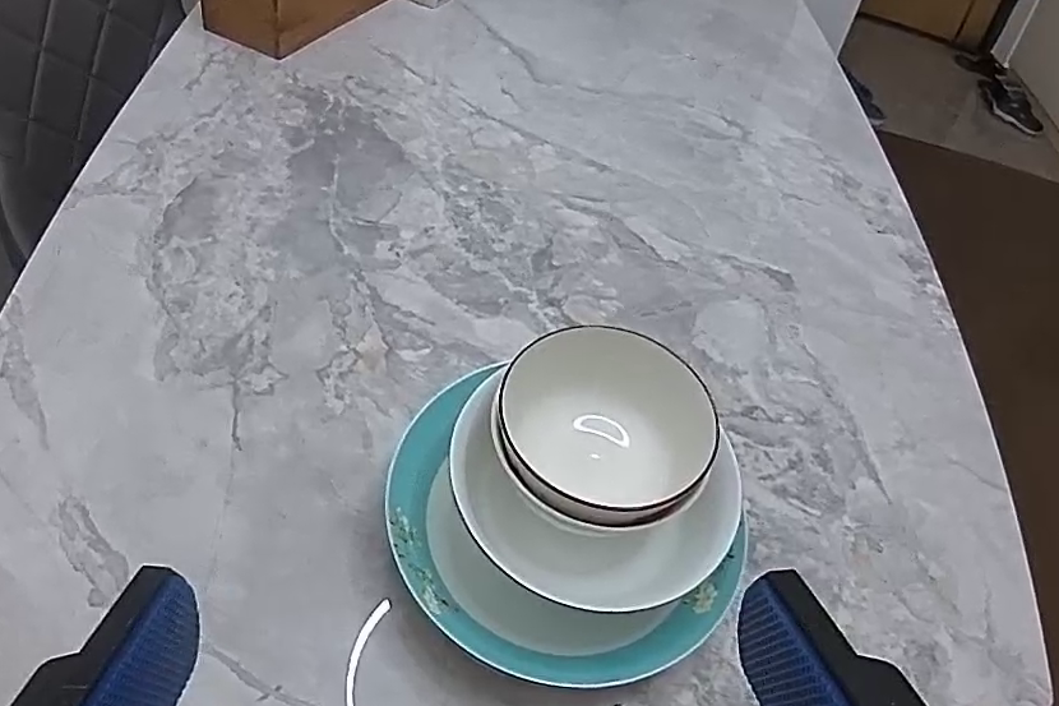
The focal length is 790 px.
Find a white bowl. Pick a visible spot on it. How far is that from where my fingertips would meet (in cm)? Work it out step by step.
Where the fingertips would meet: at (462, 576), depth ≈ 13.1 cm
White bowl: at (600, 423), depth ≈ 40.2 cm
Ahead = object depth - fingertip depth = 40.2 - 13.1 = 27.1 cm
Right of the fingertips ≈ 7.0 cm
Down from the fingertips ≈ -0.7 cm
Straight-line distance = √(ahead² + right² + down²) = √(27.1² + 7.0² + (-0.7)²) = 28.0 cm
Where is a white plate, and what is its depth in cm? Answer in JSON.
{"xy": [586, 567], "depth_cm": 37.4}
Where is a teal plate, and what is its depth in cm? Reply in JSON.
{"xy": [429, 539], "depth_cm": 42.3}
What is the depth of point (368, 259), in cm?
58.2
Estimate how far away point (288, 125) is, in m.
0.674
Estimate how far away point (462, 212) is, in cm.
62.4
